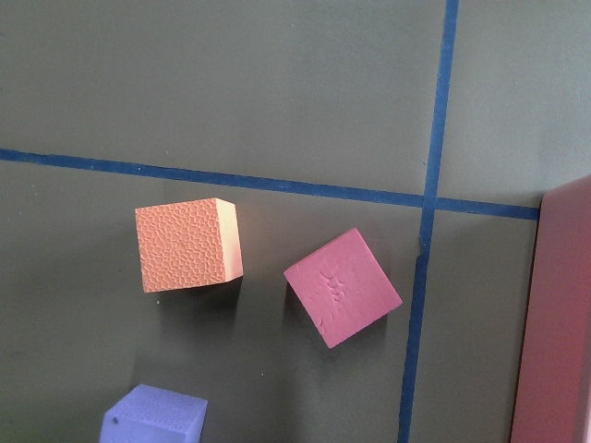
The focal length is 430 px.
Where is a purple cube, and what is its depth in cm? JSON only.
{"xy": [151, 417], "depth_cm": 30.7}
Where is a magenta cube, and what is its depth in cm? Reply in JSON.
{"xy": [343, 287], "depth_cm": 29.3}
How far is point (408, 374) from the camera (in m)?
0.35
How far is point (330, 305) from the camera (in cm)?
29.3
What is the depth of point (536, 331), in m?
0.33
